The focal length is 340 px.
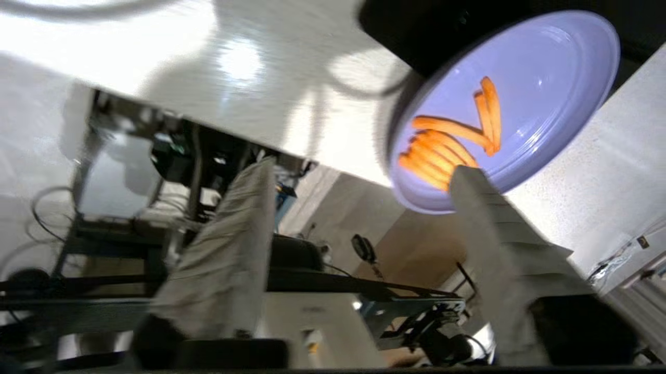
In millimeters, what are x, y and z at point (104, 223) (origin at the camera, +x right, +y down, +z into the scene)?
(-761, 103, 1110)

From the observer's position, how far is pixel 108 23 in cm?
17.5

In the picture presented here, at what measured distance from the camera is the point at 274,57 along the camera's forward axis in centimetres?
21.7

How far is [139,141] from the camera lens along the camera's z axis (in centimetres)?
81.2

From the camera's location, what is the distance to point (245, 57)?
0.691ft

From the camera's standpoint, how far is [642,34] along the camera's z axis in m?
0.332

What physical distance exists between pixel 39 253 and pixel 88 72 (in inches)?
52.40

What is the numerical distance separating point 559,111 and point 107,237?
4.188ft

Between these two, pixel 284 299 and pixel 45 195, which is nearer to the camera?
pixel 284 299

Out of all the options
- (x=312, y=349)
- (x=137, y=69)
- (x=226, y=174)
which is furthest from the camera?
(x=226, y=174)

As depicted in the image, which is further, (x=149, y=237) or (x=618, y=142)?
(x=149, y=237)

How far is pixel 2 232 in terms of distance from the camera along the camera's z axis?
1061mm

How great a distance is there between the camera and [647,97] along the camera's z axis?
17.18 inches

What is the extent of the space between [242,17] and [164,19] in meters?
0.042

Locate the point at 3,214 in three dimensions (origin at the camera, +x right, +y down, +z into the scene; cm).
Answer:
(-101.2, 6.8, 102.8)

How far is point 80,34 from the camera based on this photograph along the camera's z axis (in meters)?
0.173

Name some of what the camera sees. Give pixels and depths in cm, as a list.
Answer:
- plate (520, 98): 30.9 cm
